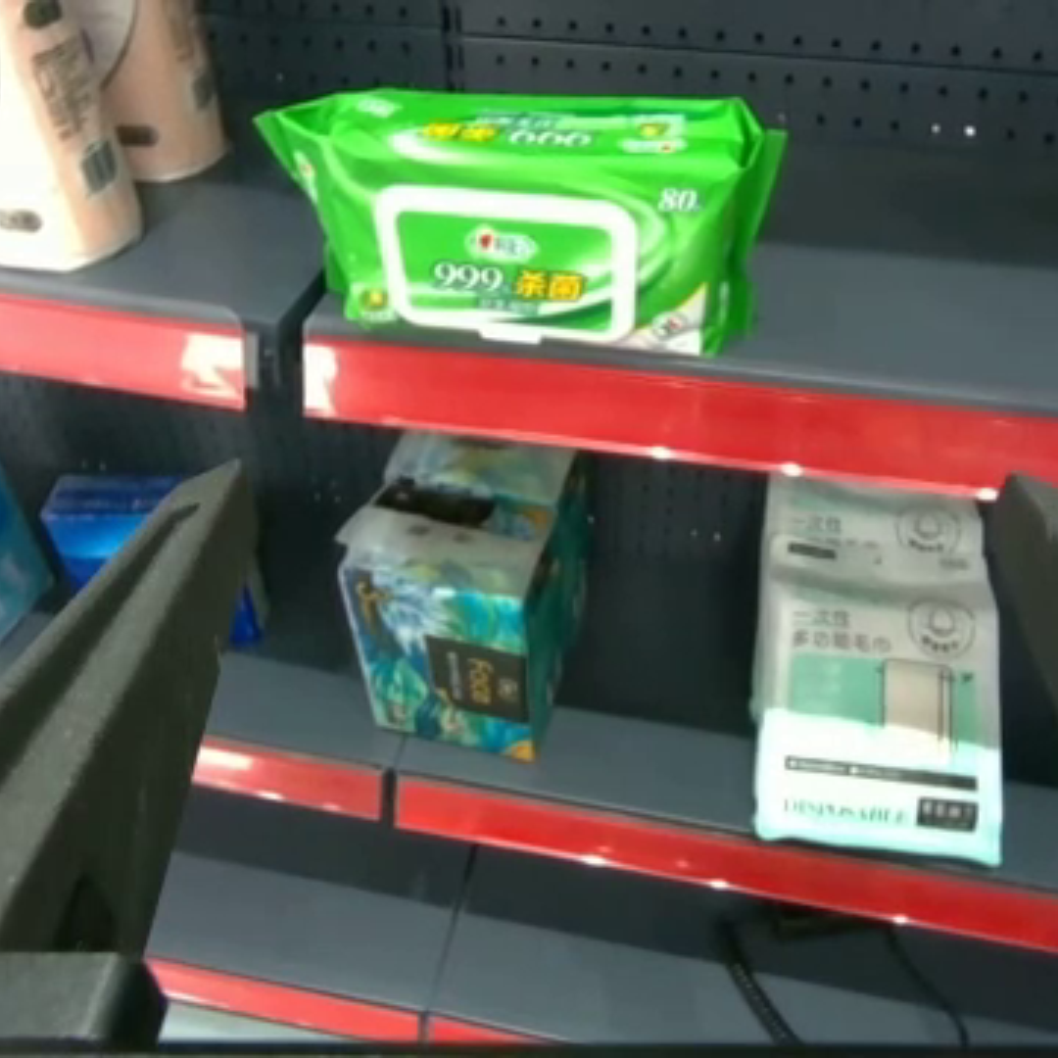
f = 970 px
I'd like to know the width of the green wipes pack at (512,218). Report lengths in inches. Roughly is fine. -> 4 inches
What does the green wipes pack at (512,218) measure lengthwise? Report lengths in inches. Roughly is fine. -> 8 inches
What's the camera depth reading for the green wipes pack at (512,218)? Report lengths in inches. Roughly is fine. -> 16 inches
